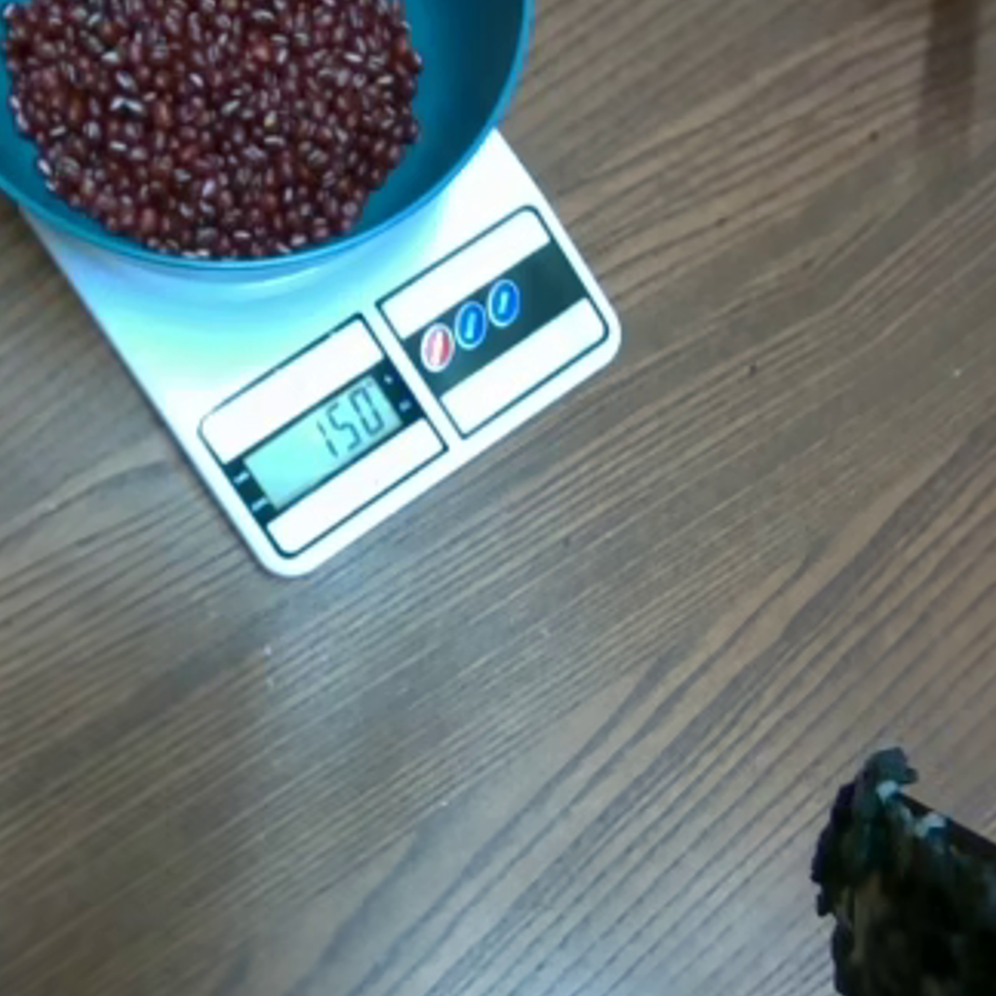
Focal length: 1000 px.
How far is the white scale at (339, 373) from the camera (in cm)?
34.6
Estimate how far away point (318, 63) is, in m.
0.31
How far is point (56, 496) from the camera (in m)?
0.34
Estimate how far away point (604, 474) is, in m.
0.36
